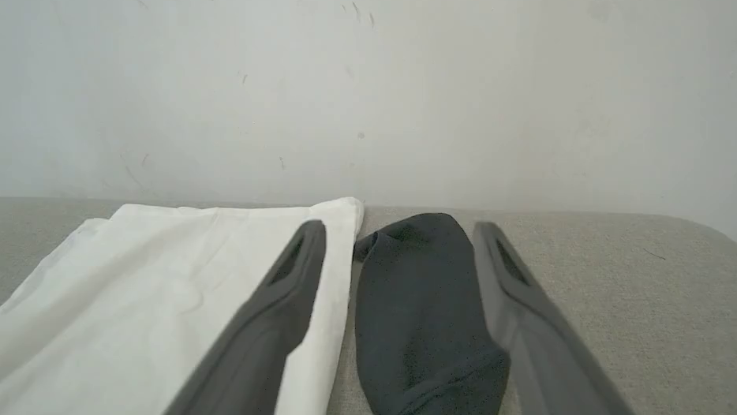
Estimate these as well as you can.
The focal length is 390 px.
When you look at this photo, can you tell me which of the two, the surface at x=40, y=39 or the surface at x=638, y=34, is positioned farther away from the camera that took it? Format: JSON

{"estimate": "surface at x=40, y=39"}

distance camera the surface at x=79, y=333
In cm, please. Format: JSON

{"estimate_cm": 30.0}

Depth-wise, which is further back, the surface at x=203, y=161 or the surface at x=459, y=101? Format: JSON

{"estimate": "surface at x=203, y=161"}

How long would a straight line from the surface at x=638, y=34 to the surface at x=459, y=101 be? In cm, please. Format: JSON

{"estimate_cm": 21.9}

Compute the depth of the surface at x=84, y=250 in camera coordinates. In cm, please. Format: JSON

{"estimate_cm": 39.7}

